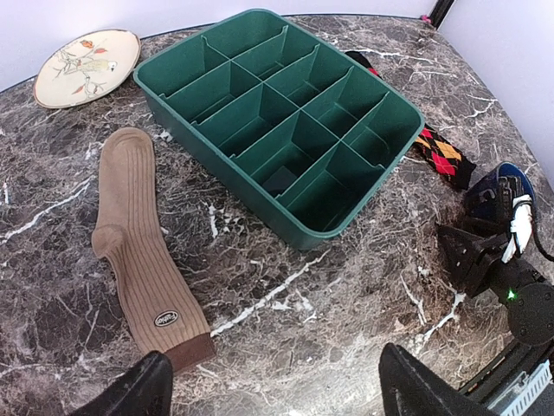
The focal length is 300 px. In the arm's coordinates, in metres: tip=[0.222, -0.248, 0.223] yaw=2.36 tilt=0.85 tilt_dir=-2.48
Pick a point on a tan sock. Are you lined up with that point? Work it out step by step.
Tan sock: pixel (164, 315)
Spot straight below the gripper: (246, 346)
Offset right in the picture: about -0.085 m
Offset up in the picture: about 0.028 m
Picture right, in the arm's axes = (cos(yaw), sin(yaw)) = (cos(2.36), sin(2.36)) = (-0.710, 0.704)
Picture up, in the arm's axes = (-sin(yaw), cos(yaw)) = (-0.704, -0.710)
Move = offset right * picture right + offset up * picture up = -0.085 * (-0.710, 0.704) + 0.028 * (-0.704, -0.710) = (0.041, -0.080) m
Target = tip + move = (0.222, -0.248) + (0.041, -0.080) = (0.263, -0.328) m
Distance to move = sqrt(0.041^2 + (-0.080)^2) = 0.090 m
Lined up (within 0.02 m)? 0.090 >= 0.02, so no
